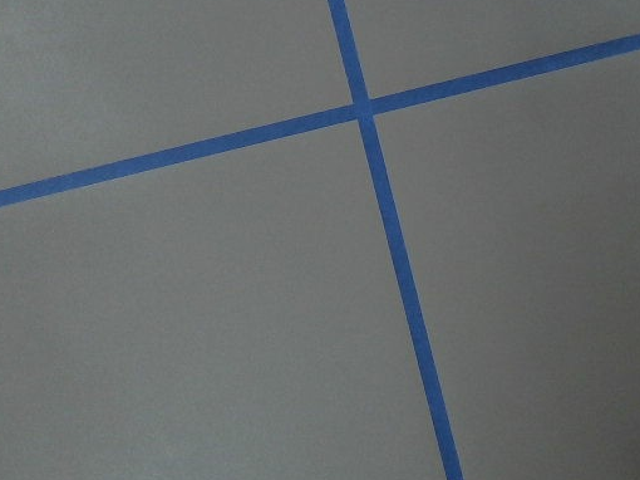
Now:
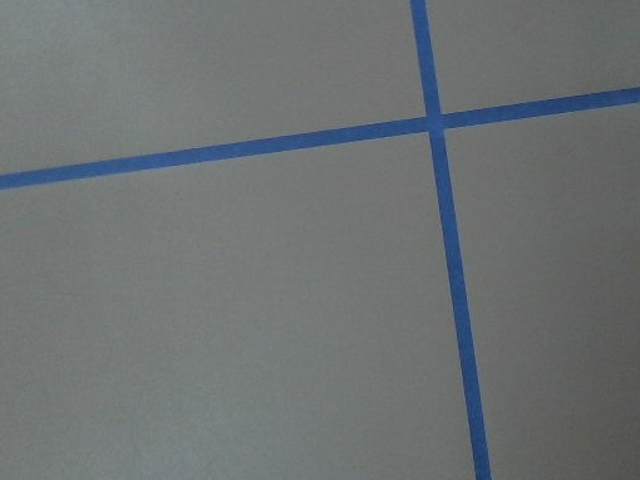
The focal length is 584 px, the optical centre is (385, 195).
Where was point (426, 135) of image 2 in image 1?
[355, 123]
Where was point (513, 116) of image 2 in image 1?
[444, 94]
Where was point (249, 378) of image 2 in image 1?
[194, 402]
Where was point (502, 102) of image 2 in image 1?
[431, 81]
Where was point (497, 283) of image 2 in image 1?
[446, 270]
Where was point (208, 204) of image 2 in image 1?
[132, 220]
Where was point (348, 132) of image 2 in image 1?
[273, 129]
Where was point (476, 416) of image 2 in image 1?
[439, 412]
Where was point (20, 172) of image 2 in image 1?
out of view
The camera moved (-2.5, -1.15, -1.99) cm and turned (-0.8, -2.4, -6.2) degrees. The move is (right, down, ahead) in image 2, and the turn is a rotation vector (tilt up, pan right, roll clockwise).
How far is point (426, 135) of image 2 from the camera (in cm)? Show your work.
Match in image 1: (355, 123)
Lens distortion: small
With the camera's turn undone = (355, 123) rotated by (0.8, 2.4, 6.2) degrees = (388, 113)
Shift in x = 388 - 426 = -38 px
Pixels from centre = 388 - 385 = 3 px
Depth = (focal length * move right - pixels from centre * move ahead) / shift = (584 * (-2.5) - 3 * (-1.99)) / (-38) = (-1460 - (-5.97)) / (-38) = -1454.03 / (-38) = 38.3 cm
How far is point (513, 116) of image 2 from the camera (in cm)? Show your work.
Match in image 1: (444, 94)
Lens distortion: small
With the camera's turn undone = (444, 94) rotated by (0.8, 2.4, 6.2) degrees = (480, 93)
Shift in x = 480 - 513 = -33 px
Pixels from centre = 480 - 385 = 95 px
Depth = (focal length * move right - pixels from centre * move ahead) / shift = (584 * (-2.5) - 95 * (-1.99)) / (-33) = (-1460 - (-189.05)) / (-33) = -1270.95 / (-33) = 38.5 cm
